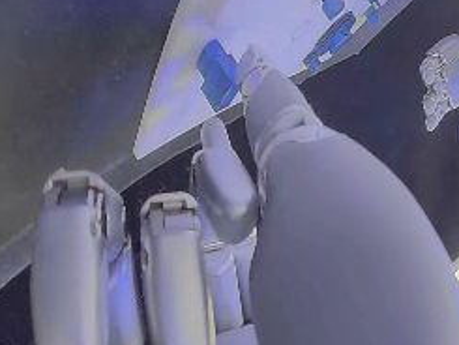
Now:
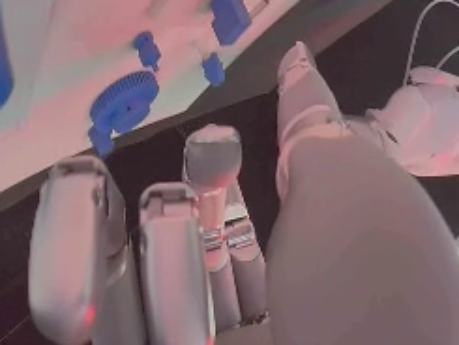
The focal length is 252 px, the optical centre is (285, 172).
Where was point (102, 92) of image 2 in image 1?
[333, 18]
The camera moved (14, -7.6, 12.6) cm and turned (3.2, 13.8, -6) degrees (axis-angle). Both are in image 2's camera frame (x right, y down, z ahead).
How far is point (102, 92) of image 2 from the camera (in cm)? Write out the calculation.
In image 1: (333, 18)
Lens distortion: too large to triangulate
Estimated depth ≈ 15.6 cm
